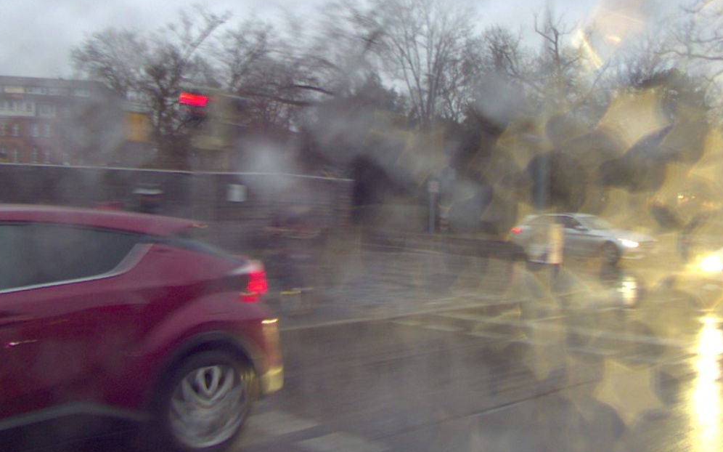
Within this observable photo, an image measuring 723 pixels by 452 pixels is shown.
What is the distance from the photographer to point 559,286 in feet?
50.0

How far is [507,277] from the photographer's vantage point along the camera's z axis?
15905 mm

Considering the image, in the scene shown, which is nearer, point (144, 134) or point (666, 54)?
point (144, 134)

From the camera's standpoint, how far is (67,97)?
71817 mm

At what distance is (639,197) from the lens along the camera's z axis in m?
41.0

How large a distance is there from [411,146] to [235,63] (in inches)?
1284

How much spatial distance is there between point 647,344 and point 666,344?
29 centimetres

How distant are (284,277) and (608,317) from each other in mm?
4650

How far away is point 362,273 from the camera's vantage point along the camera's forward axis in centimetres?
1568

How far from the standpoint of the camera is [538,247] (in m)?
16.6

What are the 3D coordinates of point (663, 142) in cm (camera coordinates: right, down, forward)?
(1547, -418, 3878)

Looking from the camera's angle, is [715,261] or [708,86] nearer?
[715,261]

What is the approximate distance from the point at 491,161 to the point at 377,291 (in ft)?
107

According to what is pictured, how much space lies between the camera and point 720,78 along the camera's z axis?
44.8m

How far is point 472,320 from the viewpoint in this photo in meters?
9.44

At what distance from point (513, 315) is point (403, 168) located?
137ft

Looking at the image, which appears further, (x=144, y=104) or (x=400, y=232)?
(x=400, y=232)

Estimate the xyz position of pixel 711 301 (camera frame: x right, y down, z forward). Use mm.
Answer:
(6031, 1250, 13174)

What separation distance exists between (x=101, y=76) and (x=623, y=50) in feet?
110

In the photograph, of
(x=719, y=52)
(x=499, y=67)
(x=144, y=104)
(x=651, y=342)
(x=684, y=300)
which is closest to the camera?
(x=651, y=342)

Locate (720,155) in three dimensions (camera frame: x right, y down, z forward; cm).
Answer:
(2947, -560, 6272)

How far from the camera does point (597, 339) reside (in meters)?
8.84

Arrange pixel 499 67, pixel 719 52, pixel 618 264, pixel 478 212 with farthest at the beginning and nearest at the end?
1. pixel 719 52
2. pixel 478 212
3. pixel 499 67
4. pixel 618 264
